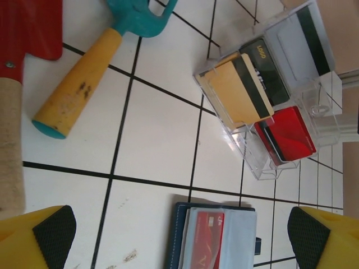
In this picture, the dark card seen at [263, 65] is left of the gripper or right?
right

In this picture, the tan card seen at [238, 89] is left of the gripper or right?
right

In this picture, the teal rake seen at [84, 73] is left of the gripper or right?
left

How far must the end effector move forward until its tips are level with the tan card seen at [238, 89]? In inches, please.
7.6 in

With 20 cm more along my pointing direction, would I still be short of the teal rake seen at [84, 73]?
no

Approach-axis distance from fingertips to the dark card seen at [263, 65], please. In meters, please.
0.198 m

